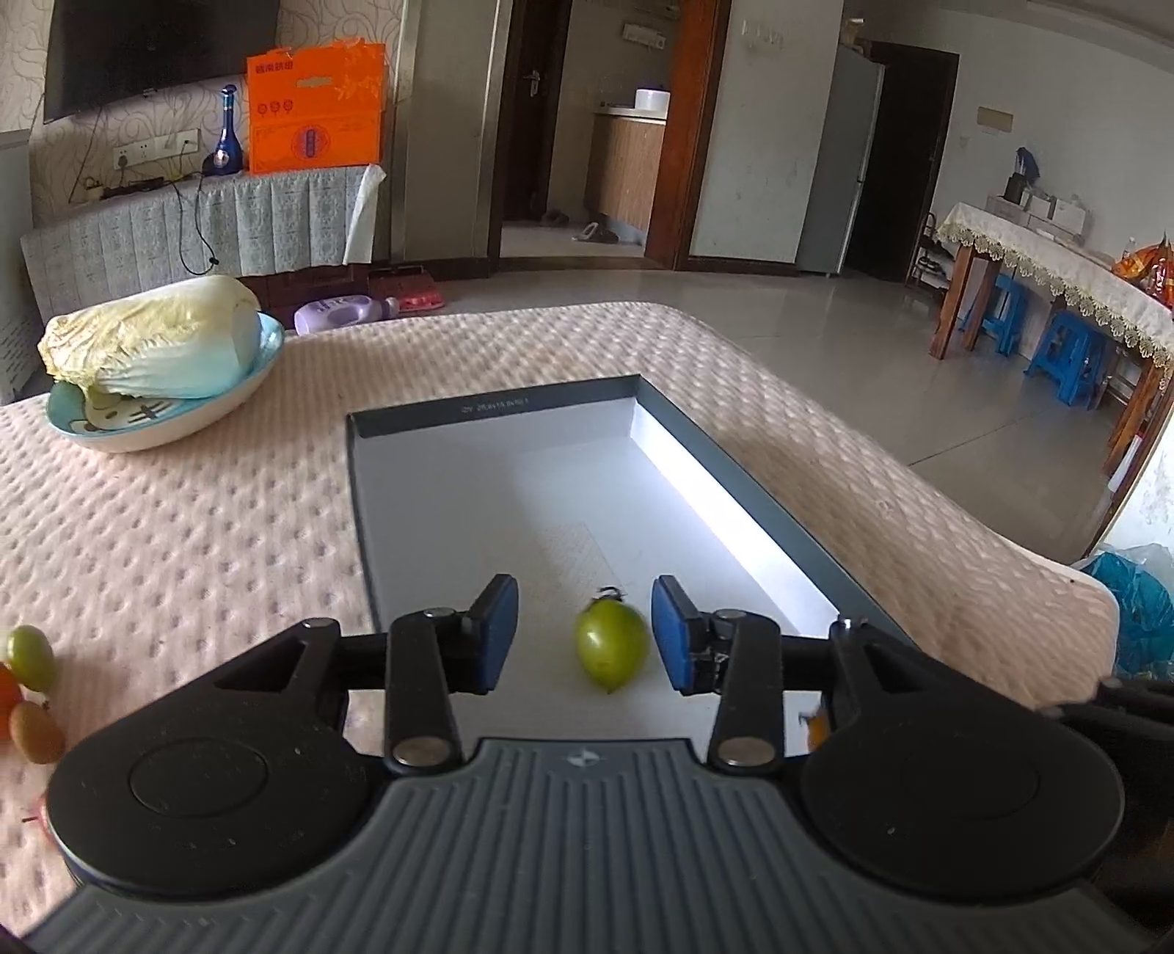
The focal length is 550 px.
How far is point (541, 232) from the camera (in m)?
2.92
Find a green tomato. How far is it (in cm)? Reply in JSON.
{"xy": [610, 646], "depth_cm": 18.4}
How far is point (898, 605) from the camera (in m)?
0.25
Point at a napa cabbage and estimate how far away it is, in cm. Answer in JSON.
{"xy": [158, 344], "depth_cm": 27.3}
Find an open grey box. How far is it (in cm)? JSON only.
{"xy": [513, 470], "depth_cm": 29.4}
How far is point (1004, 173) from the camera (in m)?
2.58
